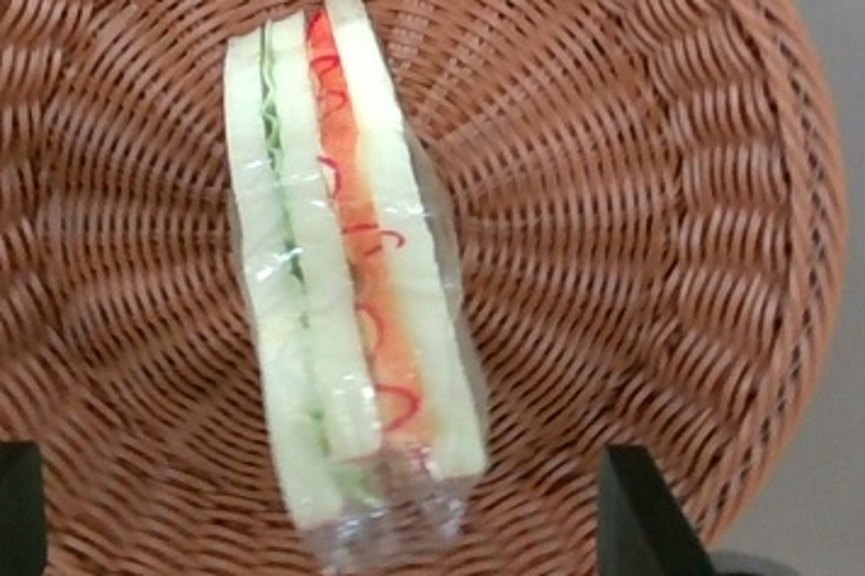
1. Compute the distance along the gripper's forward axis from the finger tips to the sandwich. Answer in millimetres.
74
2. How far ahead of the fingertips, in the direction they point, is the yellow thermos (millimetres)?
Not visible
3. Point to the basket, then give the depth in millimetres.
[100, 47], 313 millimetres
